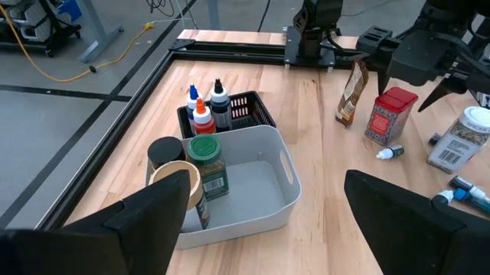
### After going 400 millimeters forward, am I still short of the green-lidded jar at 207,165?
No

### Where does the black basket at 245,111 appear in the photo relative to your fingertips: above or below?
Above

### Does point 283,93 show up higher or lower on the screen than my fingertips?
Higher

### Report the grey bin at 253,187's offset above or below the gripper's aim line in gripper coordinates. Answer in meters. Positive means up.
-0.154

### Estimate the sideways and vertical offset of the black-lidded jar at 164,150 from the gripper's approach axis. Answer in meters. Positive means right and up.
-0.113, -0.062

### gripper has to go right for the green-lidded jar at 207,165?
No

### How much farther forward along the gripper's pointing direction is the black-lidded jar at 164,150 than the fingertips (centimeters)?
18.8

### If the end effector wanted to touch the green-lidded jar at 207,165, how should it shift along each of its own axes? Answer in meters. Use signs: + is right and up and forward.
-0.062, -0.084, 0.190

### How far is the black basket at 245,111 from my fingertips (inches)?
15.8

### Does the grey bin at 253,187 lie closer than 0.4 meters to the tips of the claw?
Yes

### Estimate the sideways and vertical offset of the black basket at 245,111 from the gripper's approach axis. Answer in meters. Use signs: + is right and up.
-0.015, -0.062

